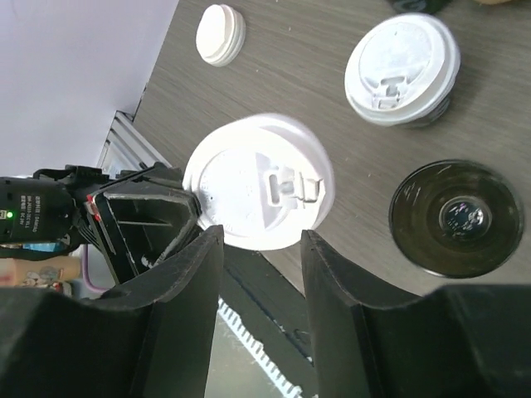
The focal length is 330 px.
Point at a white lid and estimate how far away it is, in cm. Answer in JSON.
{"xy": [259, 174], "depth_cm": 19.0}
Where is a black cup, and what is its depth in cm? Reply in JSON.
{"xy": [456, 215], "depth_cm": 31.5}
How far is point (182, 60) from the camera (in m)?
0.600
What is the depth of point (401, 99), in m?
0.257
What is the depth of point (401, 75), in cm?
26.1
